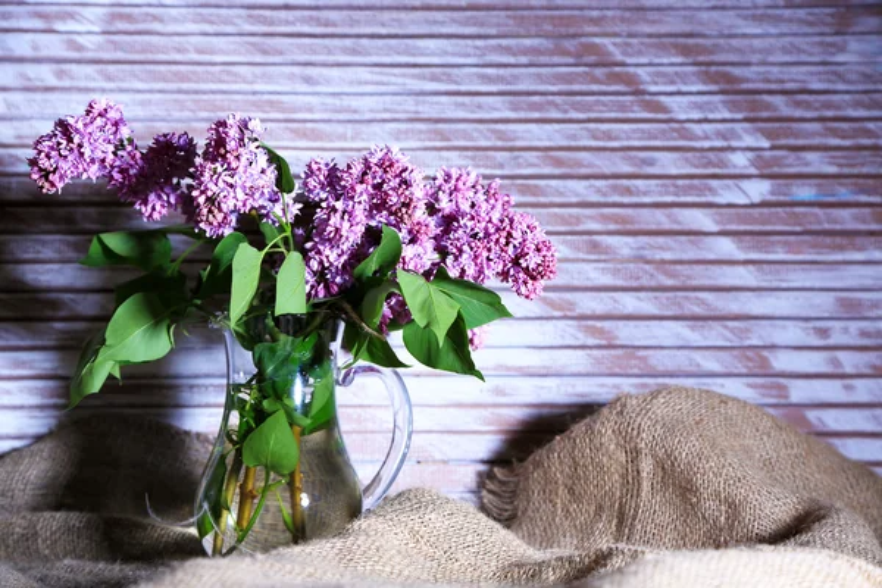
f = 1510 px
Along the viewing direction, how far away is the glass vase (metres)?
1.26 metres
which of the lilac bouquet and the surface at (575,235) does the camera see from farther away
the surface at (575,235)
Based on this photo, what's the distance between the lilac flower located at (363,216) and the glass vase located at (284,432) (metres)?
0.19 metres
